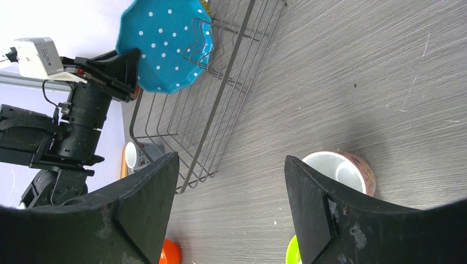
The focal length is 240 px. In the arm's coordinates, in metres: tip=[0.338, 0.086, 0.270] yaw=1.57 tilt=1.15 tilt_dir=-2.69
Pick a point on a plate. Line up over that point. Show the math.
Plate: pixel (164, 26)
Spot straight below the gripper: (330, 157)
Error right in the picture ≈ -0.277 m
Error up in the picture ≈ 0.236 m
Picture right, in the arm's axes = (cos(yaw), sin(yaw)) = (cos(1.57), sin(1.57)) = (0.001, 1.000)
Picture up, in the arm's axes = (-sin(yaw), cos(yaw)) = (-1.000, 0.001)
Move = error right × picture right + error up × picture up = -0.277 × (0.001, 1.000) + 0.236 × (-1.000, 0.001) = (-0.236, -0.277) m
New position = tip + move = (0.338, 0.086) + (-0.236, -0.277) = (0.102, -0.191) m
Length of the move = √((-0.236)² + (-0.277)²) = 0.364 m
Lined up to begin with (within 0.02 m)? 0.364 ≥ 0.02, so no
